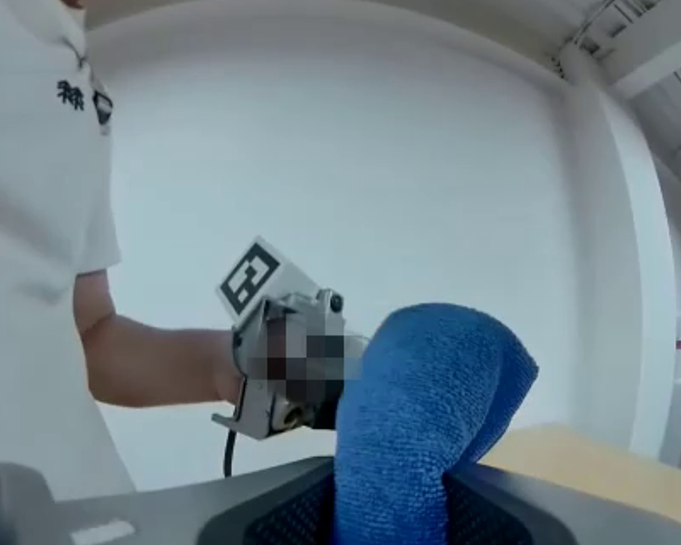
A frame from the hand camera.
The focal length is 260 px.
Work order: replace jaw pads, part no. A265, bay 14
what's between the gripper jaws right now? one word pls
Cloth

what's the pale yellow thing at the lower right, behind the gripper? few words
Probably a tabletop

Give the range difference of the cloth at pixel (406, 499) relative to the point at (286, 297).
-5.7 inches

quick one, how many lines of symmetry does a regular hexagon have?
A regular hexagon has six lines of symmetry.

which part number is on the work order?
Part no. A265

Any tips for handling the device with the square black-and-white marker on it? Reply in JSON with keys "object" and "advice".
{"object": "device with square marker", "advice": "Keep the marker uncovered and avoid snagging the cable; a person's arm is right there, so move slowly."}

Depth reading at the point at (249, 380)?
7.7 inches

